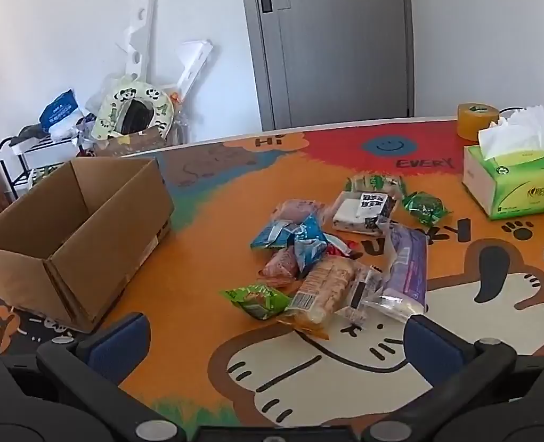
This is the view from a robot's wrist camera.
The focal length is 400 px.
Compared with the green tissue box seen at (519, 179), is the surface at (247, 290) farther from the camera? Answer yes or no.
no
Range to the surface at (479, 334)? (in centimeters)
30.0 centimeters
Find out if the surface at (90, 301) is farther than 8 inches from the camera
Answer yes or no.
yes
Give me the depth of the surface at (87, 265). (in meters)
0.344 meters
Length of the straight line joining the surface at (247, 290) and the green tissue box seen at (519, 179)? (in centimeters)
32.9 centimeters
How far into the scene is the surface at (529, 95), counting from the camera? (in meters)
0.959 meters
